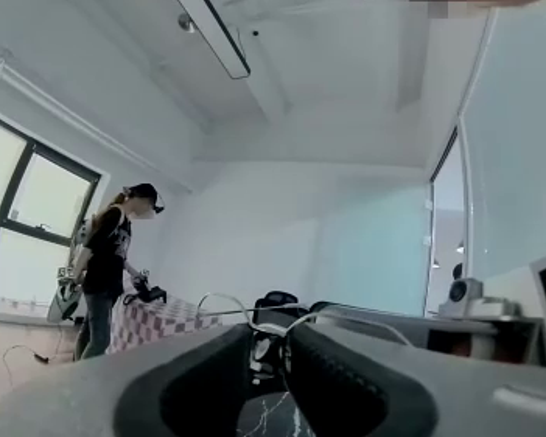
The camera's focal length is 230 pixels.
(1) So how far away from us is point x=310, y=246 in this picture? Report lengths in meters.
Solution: about 2.64 m
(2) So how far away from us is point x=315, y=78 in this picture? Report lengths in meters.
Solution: about 2.58 m
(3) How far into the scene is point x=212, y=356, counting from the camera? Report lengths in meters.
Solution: about 0.08 m
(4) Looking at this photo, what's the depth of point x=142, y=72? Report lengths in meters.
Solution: about 2.57 m
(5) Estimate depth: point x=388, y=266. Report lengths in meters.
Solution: about 2.29 m
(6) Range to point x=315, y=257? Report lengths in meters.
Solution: about 2.59 m
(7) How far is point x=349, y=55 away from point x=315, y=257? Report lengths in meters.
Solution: about 2.25 m
